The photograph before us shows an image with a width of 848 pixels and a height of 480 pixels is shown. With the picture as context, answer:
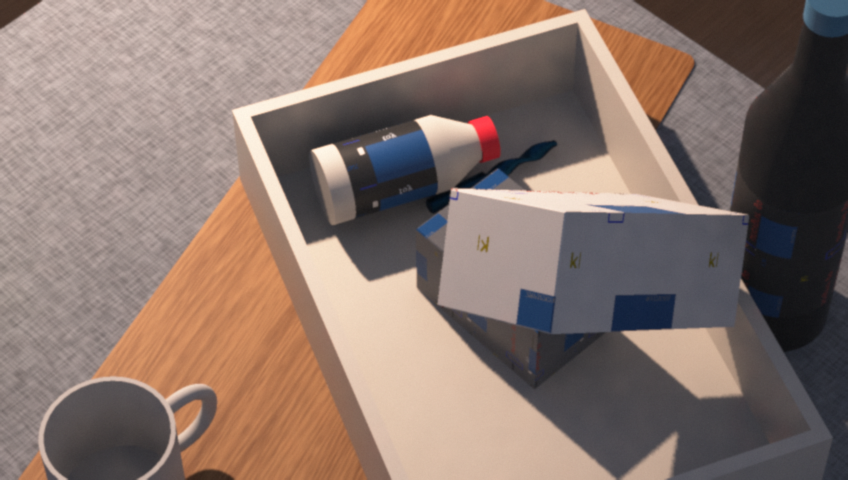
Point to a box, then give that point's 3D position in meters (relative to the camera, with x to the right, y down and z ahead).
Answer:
(591, 261), at (0.096, 0.012, 1.285)

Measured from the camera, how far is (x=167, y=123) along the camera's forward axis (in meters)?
1.617

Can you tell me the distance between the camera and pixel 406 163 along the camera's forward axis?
1.522 m

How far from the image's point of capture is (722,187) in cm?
157.9

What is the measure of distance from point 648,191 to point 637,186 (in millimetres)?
21

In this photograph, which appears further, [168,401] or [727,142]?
[727,142]

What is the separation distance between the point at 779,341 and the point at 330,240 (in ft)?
1.026

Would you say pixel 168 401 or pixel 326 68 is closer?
pixel 168 401

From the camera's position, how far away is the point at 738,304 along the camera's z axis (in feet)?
4.673

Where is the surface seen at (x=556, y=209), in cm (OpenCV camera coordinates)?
(7.5, -1.7, 126.7)

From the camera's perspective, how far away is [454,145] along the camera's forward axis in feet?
5.026

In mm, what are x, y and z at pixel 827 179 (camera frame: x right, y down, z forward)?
(242, -36, 1349)

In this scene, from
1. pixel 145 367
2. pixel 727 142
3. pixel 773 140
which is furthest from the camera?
pixel 727 142

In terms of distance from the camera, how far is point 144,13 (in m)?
1.683

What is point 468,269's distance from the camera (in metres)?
1.314

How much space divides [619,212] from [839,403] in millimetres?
265

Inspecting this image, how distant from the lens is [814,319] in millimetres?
1476

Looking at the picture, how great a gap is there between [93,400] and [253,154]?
0.208m
